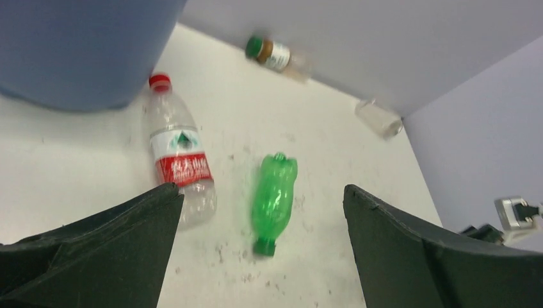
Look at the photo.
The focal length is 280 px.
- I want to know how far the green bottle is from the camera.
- roughly 41.7 cm
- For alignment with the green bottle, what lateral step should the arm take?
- right: 0.7 cm
